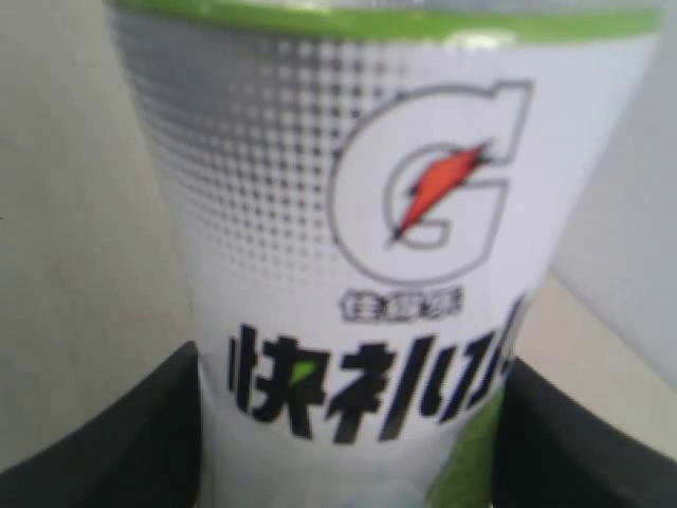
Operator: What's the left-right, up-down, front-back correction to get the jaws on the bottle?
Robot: About 0.2 cm right, 6.1 cm up and 4.6 cm back.
